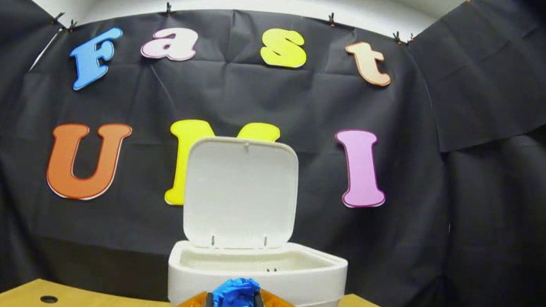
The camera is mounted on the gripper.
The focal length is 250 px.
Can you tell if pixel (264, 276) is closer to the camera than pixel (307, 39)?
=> yes
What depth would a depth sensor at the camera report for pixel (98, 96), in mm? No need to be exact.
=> Approximately 667 mm.
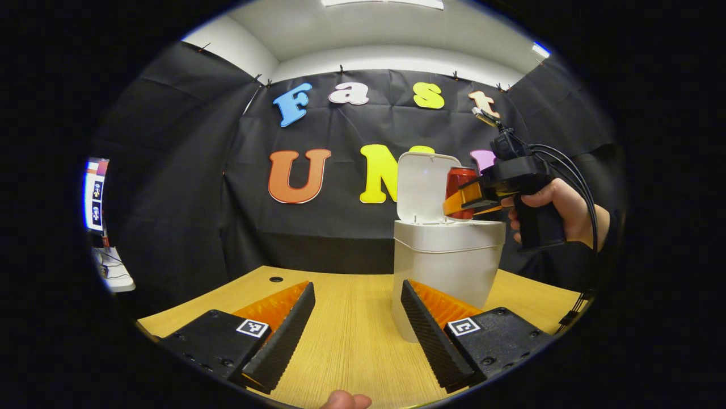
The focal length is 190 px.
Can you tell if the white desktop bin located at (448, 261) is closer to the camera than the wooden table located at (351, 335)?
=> yes
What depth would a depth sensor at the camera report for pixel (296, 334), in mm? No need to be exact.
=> Approximately 84 mm.
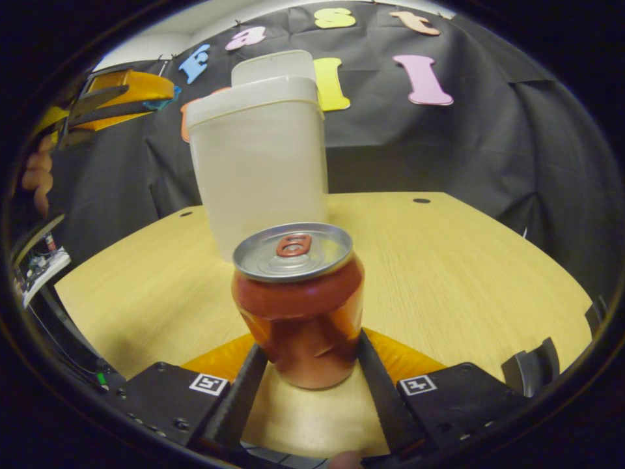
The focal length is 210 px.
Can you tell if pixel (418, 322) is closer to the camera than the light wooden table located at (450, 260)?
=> yes
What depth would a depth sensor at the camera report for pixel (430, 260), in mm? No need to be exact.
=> Approximately 269 mm.
